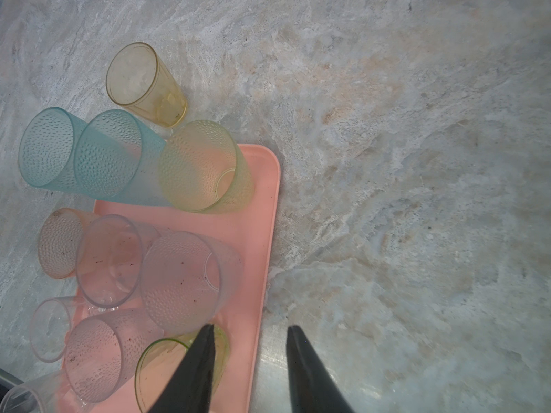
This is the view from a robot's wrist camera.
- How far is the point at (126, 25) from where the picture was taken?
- Close to 36.9 centimeters.
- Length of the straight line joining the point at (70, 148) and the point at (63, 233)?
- approx 10.2 centimeters
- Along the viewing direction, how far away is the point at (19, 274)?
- 34.5 centimeters, roughly.
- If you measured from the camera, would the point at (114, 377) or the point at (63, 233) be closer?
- The point at (114, 377), I think.
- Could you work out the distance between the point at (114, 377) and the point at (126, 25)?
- It comes to 48.1 centimeters.
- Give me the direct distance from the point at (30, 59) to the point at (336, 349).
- Straight line: 70.5 centimeters.
